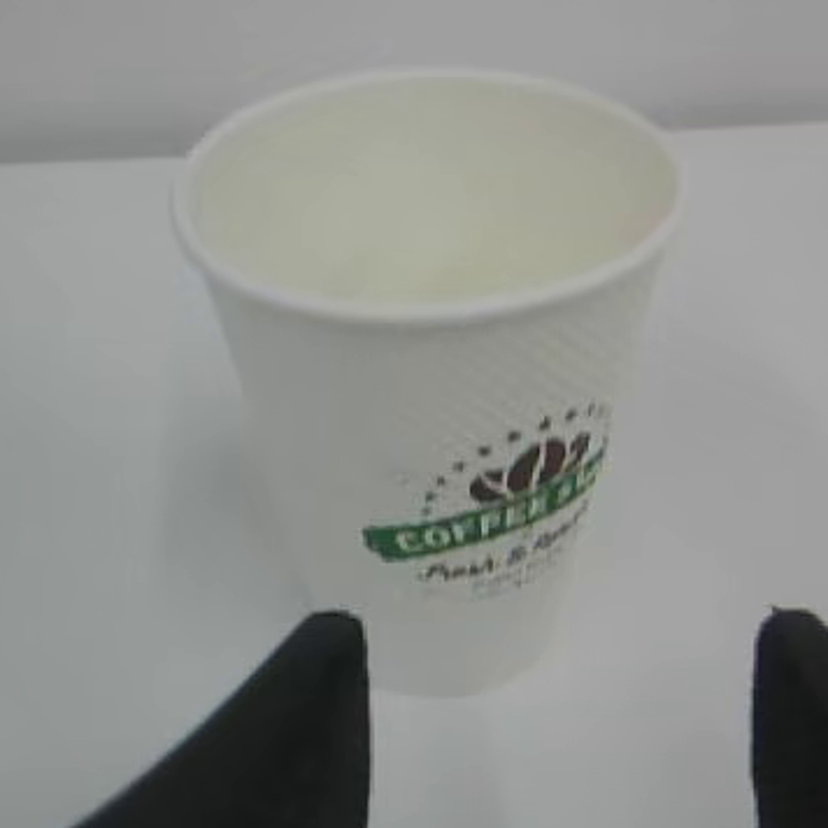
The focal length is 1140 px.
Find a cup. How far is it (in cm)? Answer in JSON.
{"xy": [426, 366], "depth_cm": 18.1}
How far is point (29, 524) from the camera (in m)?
0.296
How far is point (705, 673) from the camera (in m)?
0.269
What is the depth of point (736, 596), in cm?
28.7
